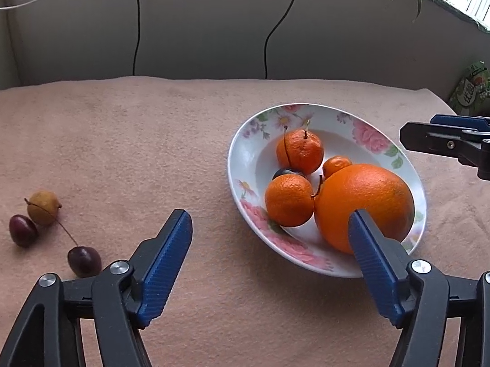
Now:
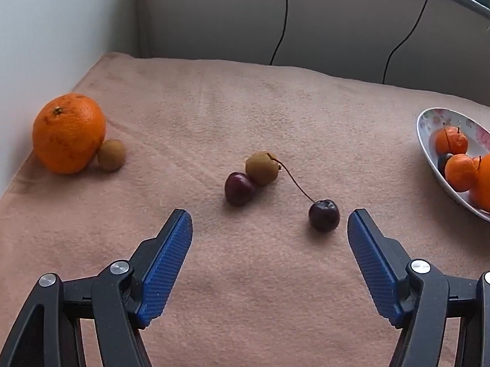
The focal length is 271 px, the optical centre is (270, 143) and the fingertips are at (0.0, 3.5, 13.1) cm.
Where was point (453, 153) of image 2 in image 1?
[292, 169]
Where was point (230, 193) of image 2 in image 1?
[14, 236]
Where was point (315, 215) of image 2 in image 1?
[72, 262]
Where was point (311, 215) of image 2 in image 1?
[70, 261]
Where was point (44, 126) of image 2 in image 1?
out of view
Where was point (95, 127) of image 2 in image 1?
out of view
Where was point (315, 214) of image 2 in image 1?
[71, 261]
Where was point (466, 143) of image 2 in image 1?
[318, 151]
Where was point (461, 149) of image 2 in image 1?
[307, 160]
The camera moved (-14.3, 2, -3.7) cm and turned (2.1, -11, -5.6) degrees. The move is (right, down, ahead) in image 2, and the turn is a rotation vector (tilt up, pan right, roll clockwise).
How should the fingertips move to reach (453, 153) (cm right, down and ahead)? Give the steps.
Same point in image 1: (292, 169)
Lens distortion: too large to triangulate
Depth by eye ≈ 25.1 cm
Right of the camera ≈ 20.4 cm
Down from the camera ≈ 1.1 cm
From the fingertips = (right, down, depth) − fingertips = (20.4, 1.1, 25.1) − (0.0, 3.5, 13.1) = (20.4, -2.4, 12.0) cm
Between the fingers? no
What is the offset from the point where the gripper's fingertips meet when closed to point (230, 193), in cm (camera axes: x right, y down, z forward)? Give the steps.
Same point in image 1: (14, 236)
Lens distortion: too large to triangulate
Depth by eye ≈ 19.2 cm
Right of the camera ≈ -2.9 cm
Down from the camera ≈ 3.7 cm
From the fingertips = (right, down, depth) − fingertips = (-2.9, 3.7, 19.2) − (0.0, 3.5, 13.1) = (-2.9, 0.2, 6.1) cm
Between the fingers? no
